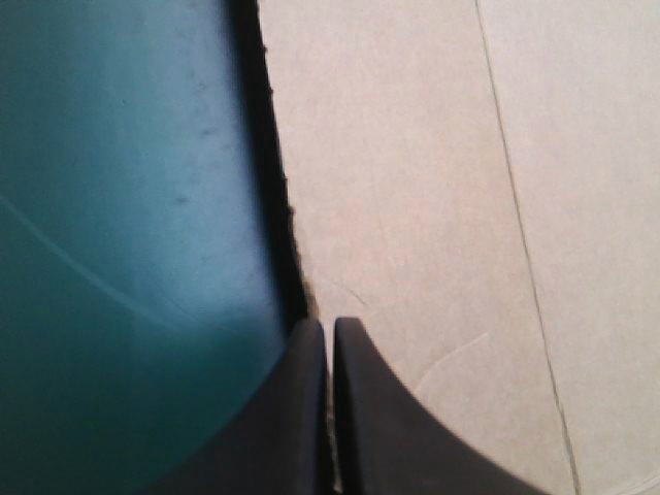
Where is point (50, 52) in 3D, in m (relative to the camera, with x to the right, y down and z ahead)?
(-0.083, -0.051, 0.155)

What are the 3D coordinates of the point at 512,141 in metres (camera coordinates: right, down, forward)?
(0.077, -0.033, 0.213)

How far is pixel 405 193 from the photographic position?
0.192 meters

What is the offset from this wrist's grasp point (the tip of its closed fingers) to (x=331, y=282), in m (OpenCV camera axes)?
(0.000, -0.011, 0.057)

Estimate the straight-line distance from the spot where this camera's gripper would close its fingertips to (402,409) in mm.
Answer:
43

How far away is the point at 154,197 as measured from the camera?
16.0 cm

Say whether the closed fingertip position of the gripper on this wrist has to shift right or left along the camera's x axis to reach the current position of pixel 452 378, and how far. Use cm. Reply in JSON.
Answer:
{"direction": "right", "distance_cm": 4.5}

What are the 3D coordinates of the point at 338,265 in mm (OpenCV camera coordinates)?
(5, 15, 179)

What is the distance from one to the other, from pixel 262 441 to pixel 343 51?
153mm

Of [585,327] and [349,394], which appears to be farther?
[585,327]

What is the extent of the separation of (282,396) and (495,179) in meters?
0.153

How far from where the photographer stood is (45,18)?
6.14 inches

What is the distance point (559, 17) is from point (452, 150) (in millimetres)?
89

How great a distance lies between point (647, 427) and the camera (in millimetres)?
221

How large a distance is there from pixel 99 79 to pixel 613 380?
0.228 m

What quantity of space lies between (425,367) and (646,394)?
110 mm

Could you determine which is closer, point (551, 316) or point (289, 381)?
point (289, 381)

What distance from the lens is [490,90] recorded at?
0.694 ft

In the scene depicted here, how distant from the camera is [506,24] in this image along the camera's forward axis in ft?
0.720

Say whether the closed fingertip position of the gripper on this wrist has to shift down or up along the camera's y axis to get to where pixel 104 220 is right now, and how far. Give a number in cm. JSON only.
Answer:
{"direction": "up", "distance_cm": 3.2}

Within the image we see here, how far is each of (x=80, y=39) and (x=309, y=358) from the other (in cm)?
12.6

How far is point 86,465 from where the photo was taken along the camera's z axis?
0.476ft

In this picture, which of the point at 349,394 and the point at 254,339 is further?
the point at 254,339

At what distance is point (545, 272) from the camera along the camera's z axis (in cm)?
21.1

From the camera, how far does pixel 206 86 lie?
0.557ft
